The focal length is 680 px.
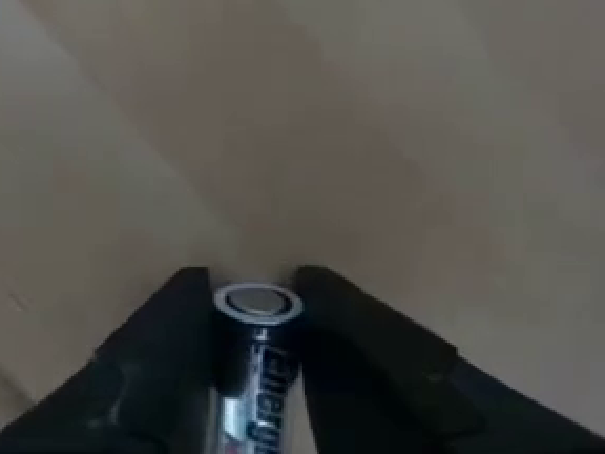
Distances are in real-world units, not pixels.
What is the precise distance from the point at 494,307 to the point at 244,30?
57 millimetres

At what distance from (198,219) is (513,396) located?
5.2cm

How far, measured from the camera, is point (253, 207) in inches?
4.07

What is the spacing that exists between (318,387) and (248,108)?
0.130 ft

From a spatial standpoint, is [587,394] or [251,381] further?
[587,394]

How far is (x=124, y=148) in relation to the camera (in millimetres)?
99

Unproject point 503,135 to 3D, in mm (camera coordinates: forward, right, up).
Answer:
(103, 28, 13)

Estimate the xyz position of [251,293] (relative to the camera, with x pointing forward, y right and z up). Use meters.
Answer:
(0.096, -0.008, -0.009)

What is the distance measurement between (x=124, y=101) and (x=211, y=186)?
0.02 m

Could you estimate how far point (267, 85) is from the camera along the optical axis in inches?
3.84

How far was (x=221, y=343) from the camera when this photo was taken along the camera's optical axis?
90 millimetres

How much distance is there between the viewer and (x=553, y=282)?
0.11m

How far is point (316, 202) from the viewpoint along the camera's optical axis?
4.09 inches

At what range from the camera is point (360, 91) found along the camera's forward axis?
0.325 feet

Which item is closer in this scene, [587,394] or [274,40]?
[274,40]

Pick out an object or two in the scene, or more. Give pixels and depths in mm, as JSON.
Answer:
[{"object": "silver battery", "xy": [253, 400], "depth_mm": 92}]

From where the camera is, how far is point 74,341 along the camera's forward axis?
0.11 metres
